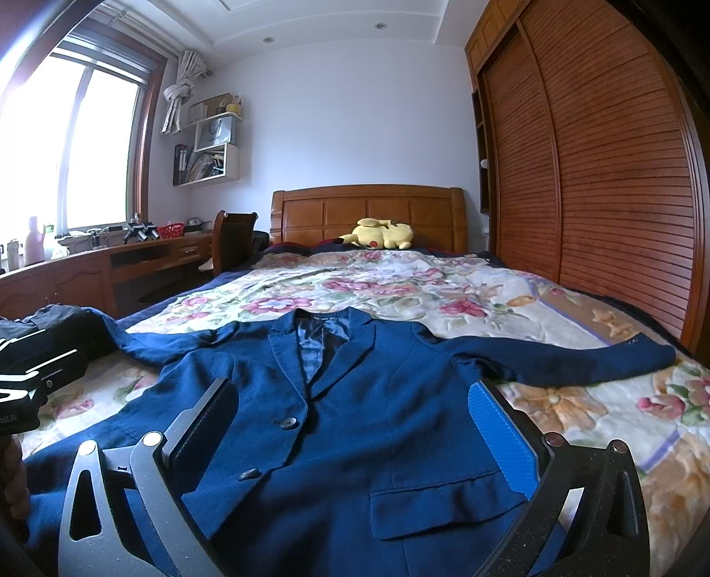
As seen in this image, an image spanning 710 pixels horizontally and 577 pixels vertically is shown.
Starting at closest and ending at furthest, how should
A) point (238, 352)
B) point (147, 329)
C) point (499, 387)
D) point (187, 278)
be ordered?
point (499, 387)
point (238, 352)
point (147, 329)
point (187, 278)

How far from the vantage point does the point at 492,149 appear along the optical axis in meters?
1.288

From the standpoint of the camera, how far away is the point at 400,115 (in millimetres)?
1637

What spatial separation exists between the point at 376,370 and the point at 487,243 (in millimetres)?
1802

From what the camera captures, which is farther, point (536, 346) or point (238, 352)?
point (238, 352)

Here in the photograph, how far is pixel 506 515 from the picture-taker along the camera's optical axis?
4.90 inches

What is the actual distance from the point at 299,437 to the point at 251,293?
692mm

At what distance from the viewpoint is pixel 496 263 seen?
4.299ft

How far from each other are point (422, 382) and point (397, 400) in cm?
4.1

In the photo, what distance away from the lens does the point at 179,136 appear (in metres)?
1.579

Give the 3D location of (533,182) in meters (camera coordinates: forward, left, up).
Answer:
(0.952, -0.814, 0.543)

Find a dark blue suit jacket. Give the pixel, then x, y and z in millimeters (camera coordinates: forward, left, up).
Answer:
(355, 422), at (265, -3, -124)

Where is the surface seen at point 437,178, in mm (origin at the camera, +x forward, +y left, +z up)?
(1741, -602, 879)

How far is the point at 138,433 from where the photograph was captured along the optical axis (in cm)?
19.4

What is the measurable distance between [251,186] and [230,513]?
83.89 inches

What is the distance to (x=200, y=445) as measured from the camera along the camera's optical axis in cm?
7.2

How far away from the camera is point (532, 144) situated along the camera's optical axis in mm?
880

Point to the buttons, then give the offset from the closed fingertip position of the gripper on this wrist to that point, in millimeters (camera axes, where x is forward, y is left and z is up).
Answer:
(289, 422), offset (124, 65, -84)

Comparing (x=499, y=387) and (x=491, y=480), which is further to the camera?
(x=499, y=387)
